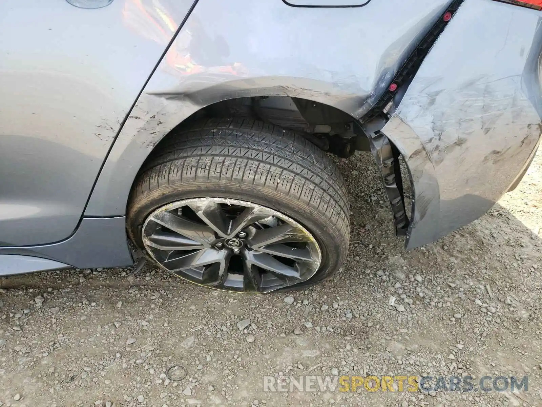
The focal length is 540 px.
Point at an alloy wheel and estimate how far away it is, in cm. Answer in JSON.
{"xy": [231, 245], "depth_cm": 157.2}
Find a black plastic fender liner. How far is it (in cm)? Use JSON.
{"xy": [390, 178], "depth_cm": 148.2}
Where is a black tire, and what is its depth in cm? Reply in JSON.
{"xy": [249, 180], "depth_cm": 137.5}
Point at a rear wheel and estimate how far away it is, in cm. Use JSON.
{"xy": [241, 208], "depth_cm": 156.1}
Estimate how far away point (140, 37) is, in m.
1.190
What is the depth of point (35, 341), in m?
1.640
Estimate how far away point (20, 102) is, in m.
1.240
